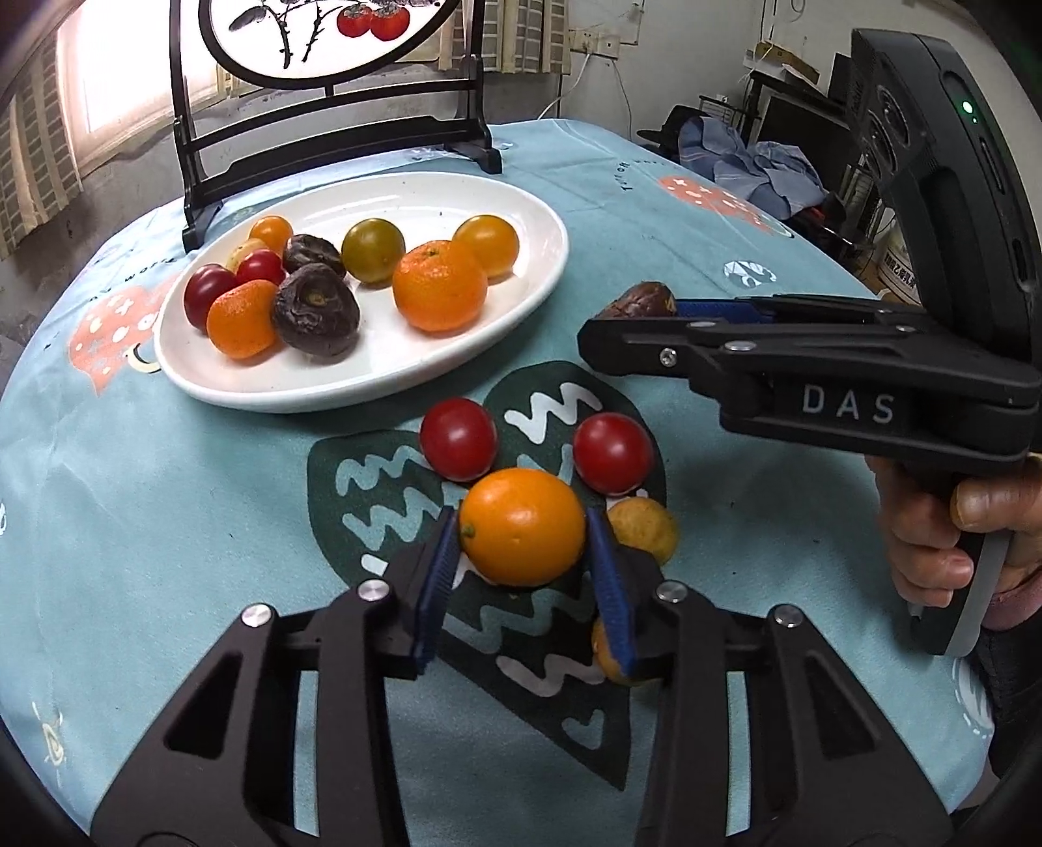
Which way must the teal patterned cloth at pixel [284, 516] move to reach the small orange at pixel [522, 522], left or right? right
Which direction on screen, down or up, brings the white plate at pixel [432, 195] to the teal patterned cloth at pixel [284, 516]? down
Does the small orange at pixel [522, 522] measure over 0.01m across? Yes
